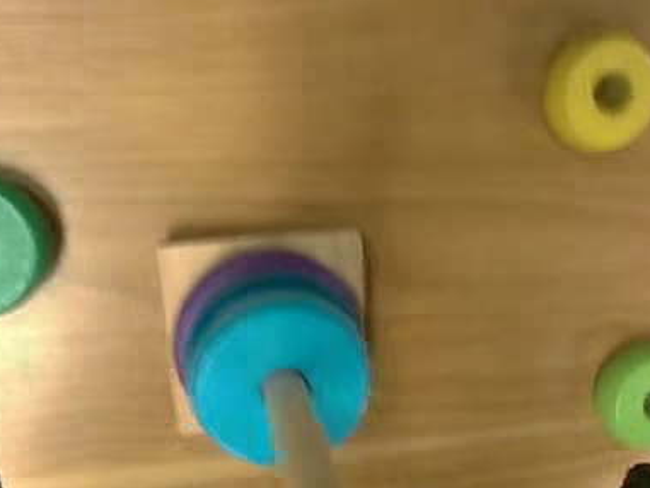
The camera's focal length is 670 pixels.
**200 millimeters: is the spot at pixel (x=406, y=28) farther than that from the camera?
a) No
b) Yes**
b

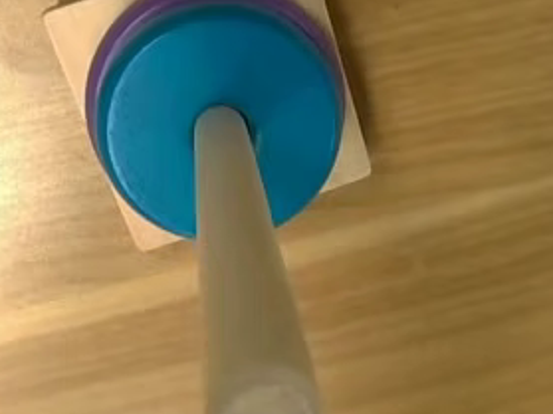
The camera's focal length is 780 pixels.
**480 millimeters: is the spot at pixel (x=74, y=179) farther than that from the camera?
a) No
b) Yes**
a

